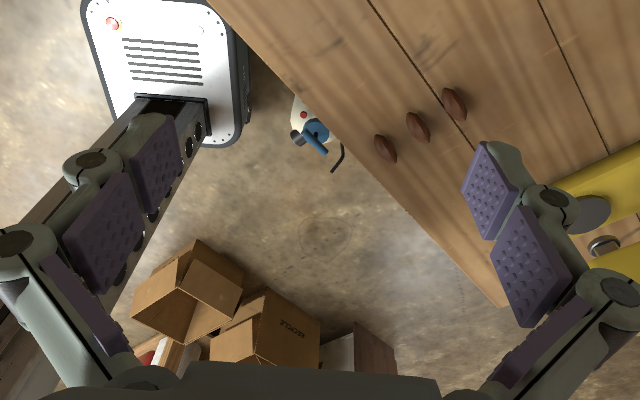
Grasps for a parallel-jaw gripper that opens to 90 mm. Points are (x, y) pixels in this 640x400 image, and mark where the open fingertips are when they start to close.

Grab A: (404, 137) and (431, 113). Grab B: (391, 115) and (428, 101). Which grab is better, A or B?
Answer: A

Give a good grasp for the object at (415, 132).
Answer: [[404, 137], [432, 112]]

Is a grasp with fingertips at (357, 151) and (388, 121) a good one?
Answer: No

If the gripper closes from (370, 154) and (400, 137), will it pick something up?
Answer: Yes

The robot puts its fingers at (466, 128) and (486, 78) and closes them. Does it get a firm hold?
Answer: No

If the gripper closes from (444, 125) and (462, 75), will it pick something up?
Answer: Yes

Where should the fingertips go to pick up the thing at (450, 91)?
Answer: [[437, 115], [468, 87]]

